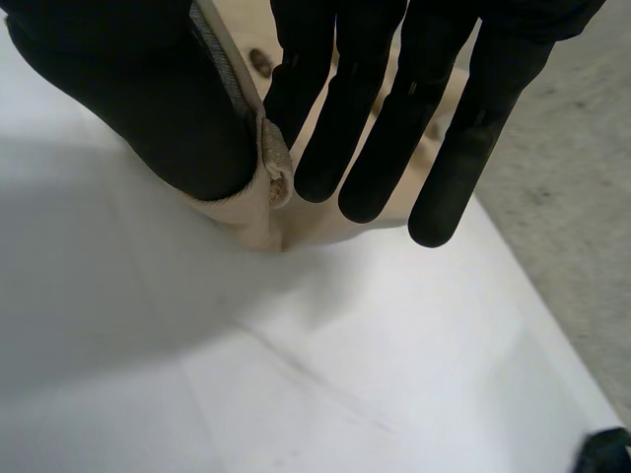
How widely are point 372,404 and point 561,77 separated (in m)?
0.53

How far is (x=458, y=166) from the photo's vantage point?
11.4 cm

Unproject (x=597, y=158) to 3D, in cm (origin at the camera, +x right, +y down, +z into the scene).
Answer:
(36.3, -9.5, 48.8)

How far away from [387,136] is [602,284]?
0.52m

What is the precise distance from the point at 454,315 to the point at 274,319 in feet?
0.52

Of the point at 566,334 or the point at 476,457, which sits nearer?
the point at 476,457

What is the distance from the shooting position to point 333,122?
13.0 centimetres

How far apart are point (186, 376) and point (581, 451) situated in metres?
0.34

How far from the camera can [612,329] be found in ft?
1.62

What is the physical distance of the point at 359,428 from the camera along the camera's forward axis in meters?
0.15

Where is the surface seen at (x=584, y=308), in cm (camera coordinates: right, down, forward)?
(36.1, 10.1, 51.0)

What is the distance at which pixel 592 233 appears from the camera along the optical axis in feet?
1.63

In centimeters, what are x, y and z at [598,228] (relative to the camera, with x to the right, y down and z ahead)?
(36.8, -0.7, 49.4)

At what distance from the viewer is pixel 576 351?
0.52 m

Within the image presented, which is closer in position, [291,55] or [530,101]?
[291,55]

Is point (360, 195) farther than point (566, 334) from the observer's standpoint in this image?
No

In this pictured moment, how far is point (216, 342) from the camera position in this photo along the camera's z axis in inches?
4.91

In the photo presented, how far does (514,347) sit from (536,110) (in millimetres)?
359

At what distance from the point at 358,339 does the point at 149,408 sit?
96mm

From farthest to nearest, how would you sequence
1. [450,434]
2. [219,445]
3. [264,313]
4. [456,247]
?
[456,247] > [450,434] > [264,313] > [219,445]

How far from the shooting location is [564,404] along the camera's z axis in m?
0.34

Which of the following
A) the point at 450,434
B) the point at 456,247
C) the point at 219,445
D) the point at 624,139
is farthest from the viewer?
the point at 624,139

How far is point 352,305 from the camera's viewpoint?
7.17 inches
